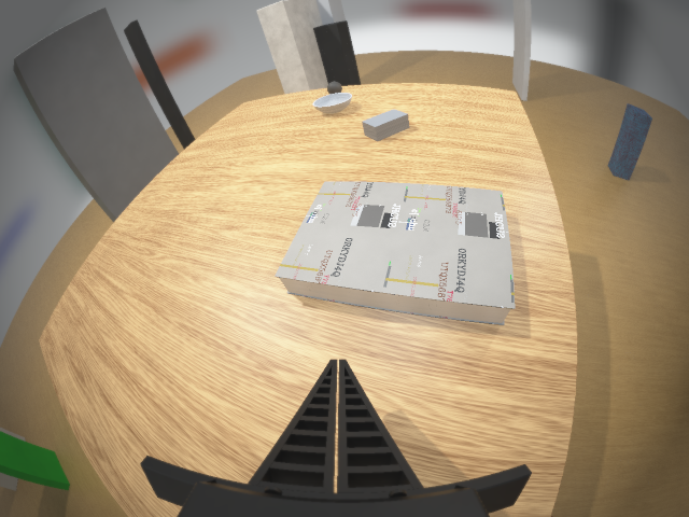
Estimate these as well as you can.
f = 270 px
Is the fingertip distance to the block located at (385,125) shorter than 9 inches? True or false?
false
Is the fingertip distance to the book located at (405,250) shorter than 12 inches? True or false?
true
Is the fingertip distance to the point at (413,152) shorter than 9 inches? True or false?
false
